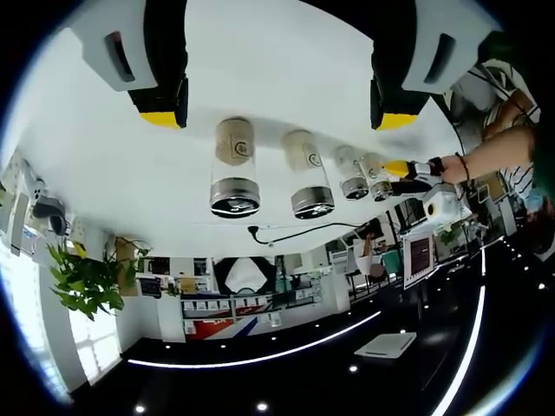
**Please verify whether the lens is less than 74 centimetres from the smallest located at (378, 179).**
yes

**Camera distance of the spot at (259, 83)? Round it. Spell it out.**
seventeen centimetres

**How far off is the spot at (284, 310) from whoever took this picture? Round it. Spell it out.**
five hundred seven centimetres

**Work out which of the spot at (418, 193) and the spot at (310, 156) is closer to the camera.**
the spot at (310, 156)

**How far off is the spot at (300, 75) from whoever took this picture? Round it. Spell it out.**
seventeen centimetres

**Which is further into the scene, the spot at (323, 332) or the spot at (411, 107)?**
the spot at (323, 332)

